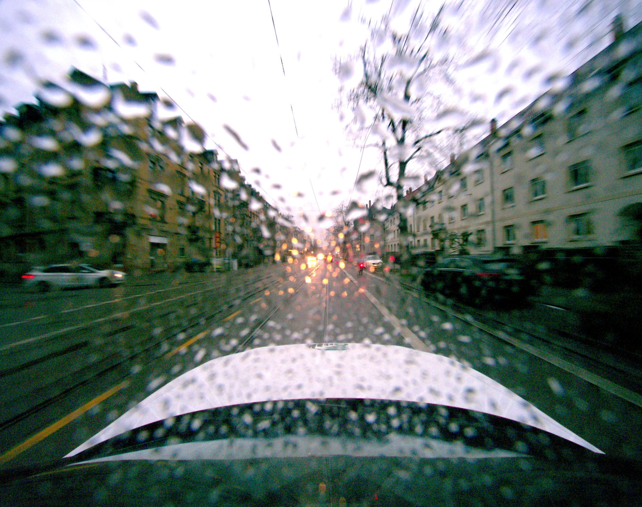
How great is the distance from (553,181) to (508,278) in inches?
574

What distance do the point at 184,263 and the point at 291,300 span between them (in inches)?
995

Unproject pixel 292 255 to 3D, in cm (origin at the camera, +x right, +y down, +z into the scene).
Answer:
(-1056, 111, 7705)

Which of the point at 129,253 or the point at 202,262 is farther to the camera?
the point at 202,262

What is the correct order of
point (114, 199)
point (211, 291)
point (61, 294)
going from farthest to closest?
point (114, 199)
point (61, 294)
point (211, 291)

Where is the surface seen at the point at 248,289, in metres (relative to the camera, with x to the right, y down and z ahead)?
(-3.94, 1.86, 12.24)

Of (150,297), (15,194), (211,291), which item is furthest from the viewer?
(15,194)

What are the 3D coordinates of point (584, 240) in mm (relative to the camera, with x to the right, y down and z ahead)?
(15007, -673, 13913)

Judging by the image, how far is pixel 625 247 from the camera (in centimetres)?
1222

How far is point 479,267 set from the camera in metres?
6.78

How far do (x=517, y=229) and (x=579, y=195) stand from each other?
493cm

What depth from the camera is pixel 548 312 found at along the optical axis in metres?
6.04

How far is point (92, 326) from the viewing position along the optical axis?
5.91 meters

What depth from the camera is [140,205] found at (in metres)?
21.9

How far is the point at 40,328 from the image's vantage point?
5976mm

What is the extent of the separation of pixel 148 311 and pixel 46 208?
2735 centimetres

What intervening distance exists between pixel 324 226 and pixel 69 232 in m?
43.0

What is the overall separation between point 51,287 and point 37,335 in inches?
502

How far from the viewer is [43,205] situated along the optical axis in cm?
2410

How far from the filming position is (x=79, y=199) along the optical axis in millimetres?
21000

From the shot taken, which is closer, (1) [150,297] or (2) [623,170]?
(1) [150,297]

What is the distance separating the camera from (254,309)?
730cm

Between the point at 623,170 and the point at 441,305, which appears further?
the point at 623,170
